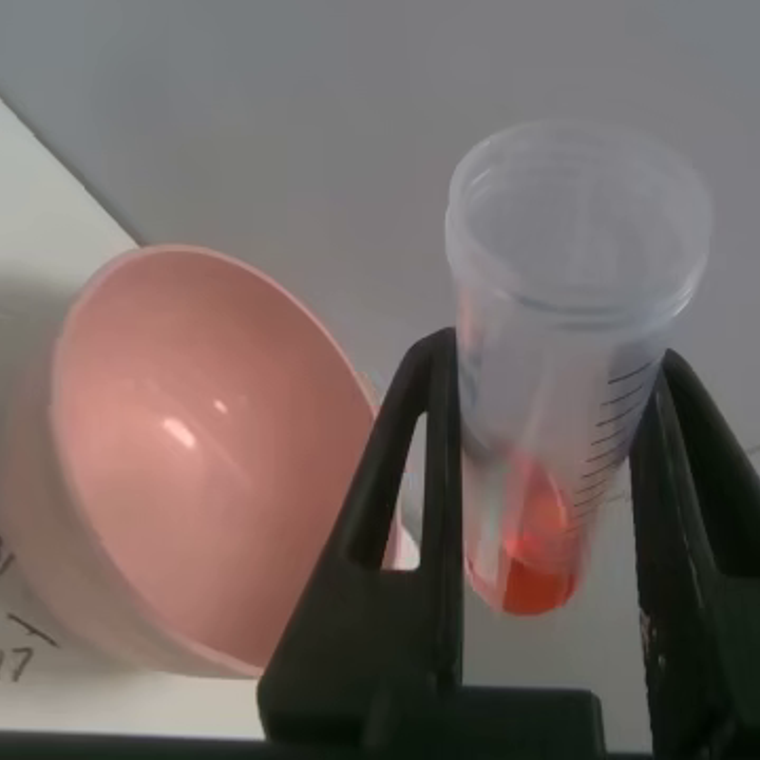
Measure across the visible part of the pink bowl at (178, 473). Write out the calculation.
True size: about 13.8 cm
Opposite edges: (89, 639), (263, 277)
Size in the image = sqrt((263 - 89)^2 + (639 - 277)^2) = 402 px
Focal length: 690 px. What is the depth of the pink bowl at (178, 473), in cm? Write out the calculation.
Distance from the camera = focal length * true size / size in the image = 690 * 13.8 / 402 = 23.7 cm
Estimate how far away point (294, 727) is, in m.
0.064
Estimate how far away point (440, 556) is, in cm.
8.0
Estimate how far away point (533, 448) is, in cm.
10.8
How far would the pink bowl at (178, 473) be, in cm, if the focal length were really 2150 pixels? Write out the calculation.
Distance from the camera = focal length * true size / size in the image = 2150 * 13.8 / 402 = 73.8 cm
